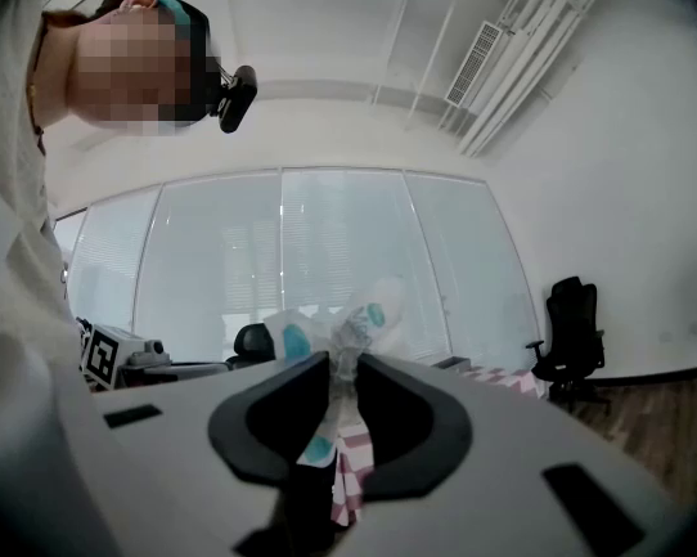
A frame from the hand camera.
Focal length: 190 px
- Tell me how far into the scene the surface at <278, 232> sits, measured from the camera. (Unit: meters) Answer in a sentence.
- The surface at <278, 232> is at a depth of 1.25 m.
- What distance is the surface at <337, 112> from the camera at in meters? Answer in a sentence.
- The camera is separated from the surface at <337, 112> by 1.67 m.
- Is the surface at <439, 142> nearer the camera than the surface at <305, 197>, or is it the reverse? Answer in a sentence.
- In this photo, of the surface at <439, 142> and the surface at <305, 197>, the one closer to the camera is the surface at <305, 197>.
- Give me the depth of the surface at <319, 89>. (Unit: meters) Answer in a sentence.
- The picture puts the surface at <319, 89> at a depth of 1.60 m.
